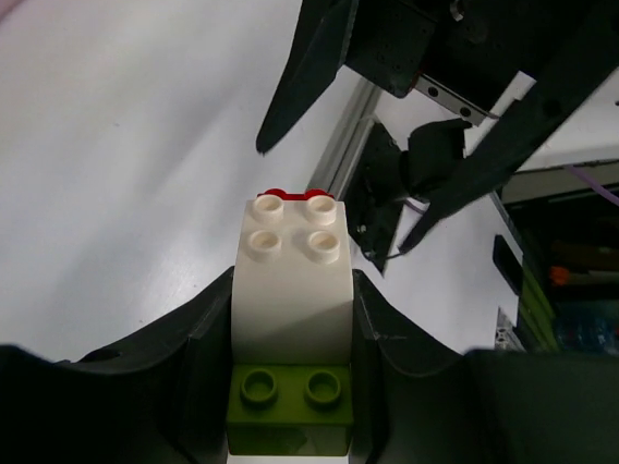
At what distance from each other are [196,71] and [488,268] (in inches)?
27.53

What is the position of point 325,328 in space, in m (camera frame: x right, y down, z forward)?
(0.004, 0.025, 0.112)

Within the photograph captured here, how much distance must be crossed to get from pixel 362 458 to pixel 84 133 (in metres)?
0.33

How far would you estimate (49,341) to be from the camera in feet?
0.95

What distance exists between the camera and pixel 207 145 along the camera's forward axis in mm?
412

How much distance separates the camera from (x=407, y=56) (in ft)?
0.71

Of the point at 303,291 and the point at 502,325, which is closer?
the point at 303,291

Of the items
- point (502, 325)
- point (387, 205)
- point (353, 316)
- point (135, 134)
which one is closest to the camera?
point (353, 316)

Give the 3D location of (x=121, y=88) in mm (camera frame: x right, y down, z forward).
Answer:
(-158, -121, 357)

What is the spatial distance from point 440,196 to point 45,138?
0.921 feet

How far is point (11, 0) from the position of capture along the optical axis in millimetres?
292

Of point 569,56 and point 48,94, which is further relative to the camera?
point 48,94

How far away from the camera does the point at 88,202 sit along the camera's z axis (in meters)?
0.32

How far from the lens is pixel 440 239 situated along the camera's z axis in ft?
2.42

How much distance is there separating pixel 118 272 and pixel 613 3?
13.04 inches

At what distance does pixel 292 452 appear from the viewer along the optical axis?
108 millimetres

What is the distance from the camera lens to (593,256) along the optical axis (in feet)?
11.81

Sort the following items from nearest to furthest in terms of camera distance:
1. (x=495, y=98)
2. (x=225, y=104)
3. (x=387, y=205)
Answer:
1. (x=495, y=98)
2. (x=225, y=104)
3. (x=387, y=205)

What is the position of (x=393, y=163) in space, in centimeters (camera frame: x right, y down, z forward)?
(11.0, -8.9, 55.8)

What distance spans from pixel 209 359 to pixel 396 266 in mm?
530

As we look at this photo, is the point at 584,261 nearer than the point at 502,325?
No

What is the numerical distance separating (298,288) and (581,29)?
0.14m

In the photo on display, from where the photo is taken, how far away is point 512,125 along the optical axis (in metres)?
0.17
